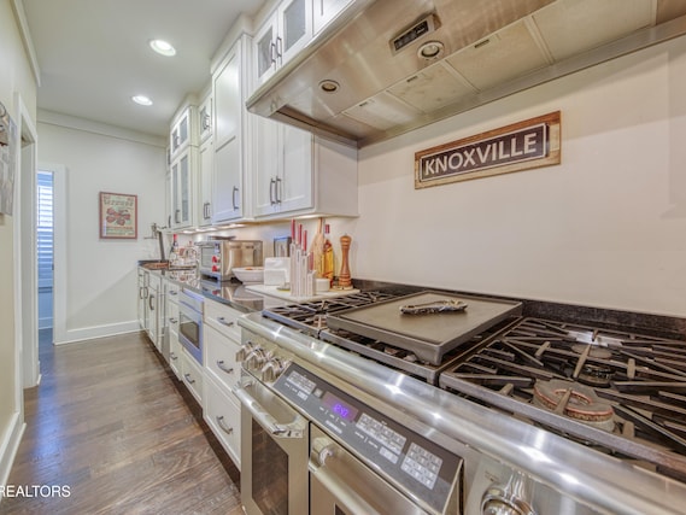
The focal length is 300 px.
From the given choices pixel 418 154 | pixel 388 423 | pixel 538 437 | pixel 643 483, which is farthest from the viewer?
pixel 418 154

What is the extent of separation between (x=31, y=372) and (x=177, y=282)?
1.50 metres

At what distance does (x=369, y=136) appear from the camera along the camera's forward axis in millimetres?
1557

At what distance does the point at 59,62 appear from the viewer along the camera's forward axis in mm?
2481

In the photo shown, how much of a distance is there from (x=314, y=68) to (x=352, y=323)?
80 cm

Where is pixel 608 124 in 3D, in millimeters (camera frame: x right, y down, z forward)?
(782, -390, 869)

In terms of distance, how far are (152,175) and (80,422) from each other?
3.19 m

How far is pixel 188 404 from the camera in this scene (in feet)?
7.08

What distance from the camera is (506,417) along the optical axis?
0.45 meters

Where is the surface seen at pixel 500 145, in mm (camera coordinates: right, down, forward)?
(578, -409, 1084)

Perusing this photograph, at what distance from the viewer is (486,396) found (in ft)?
1.57

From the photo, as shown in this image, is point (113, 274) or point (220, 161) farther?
point (113, 274)

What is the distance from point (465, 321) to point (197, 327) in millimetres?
1635

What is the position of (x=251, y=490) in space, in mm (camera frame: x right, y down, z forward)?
(-332, 845, 1090)

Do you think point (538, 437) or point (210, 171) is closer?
point (538, 437)

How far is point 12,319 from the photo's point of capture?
1822mm

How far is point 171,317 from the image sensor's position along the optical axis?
7.93 feet

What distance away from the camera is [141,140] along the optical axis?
3.98 m

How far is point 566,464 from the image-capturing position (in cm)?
38

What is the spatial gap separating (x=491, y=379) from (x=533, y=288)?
64 centimetres

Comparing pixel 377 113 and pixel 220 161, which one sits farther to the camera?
pixel 220 161

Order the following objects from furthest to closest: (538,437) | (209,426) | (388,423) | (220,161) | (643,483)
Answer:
(220,161), (209,426), (388,423), (538,437), (643,483)

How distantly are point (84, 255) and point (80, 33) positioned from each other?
8.26 feet
